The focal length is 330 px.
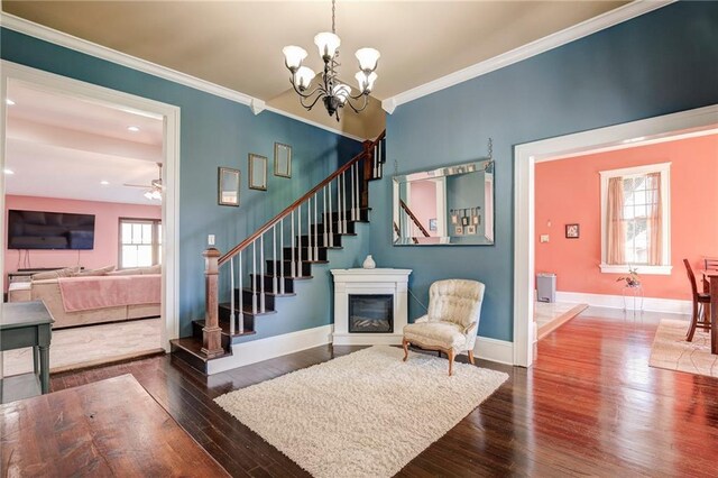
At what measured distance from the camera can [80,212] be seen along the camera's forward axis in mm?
10047

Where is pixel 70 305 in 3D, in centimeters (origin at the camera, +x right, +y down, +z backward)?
(-430, 99, -495)

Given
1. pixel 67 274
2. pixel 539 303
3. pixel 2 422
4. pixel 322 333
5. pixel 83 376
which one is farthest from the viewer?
pixel 539 303

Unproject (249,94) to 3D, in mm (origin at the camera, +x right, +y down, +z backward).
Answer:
(-1473, -1941, -4477)

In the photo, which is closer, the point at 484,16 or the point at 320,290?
the point at 484,16

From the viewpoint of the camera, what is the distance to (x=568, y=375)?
10.5ft

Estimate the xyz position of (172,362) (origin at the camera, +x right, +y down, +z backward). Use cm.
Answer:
(-199, 132, -354)

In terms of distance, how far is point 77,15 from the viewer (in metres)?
2.90

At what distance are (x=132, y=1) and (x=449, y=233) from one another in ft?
12.3

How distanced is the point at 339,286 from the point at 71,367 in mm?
2896

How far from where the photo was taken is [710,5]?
2.56 metres

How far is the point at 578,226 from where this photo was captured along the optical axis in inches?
275

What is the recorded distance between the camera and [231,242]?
4.52 m

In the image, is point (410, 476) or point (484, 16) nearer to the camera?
point (410, 476)

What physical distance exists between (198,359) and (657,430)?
3.79 m

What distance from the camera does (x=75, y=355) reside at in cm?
376

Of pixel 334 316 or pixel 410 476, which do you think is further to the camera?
pixel 334 316

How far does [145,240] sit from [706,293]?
13.9 metres

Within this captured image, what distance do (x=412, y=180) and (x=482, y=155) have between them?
0.94m

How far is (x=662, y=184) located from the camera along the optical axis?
602cm

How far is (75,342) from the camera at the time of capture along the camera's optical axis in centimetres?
424

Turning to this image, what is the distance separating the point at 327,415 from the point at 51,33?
421 cm

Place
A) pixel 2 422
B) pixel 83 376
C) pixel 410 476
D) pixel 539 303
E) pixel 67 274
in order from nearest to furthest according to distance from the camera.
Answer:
pixel 2 422 < pixel 410 476 < pixel 83 376 < pixel 67 274 < pixel 539 303
